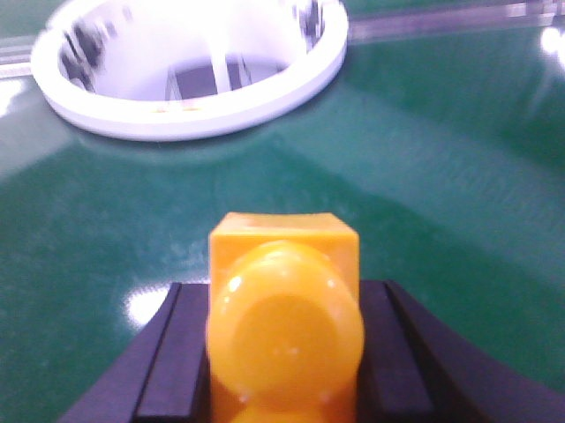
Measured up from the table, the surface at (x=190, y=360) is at thirty-one centimetres.
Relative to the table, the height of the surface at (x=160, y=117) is four centimetres.
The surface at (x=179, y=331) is thirty centimetres above the table.
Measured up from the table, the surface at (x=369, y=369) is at thirty-one centimetres.
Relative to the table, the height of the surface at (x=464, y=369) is thirty-one centimetres.
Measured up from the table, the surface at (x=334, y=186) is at zero centimetres.
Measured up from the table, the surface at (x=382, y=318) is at thirty centimetres.
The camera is thirty-nine centimetres above the table.
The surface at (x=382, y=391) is thirty-one centimetres above the table.
